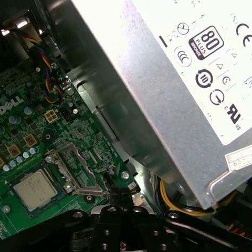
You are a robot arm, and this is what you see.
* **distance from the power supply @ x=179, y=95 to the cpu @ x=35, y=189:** 17.7 cm.
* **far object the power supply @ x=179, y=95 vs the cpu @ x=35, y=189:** The cpu.
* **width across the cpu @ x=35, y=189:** 3.3 cm.
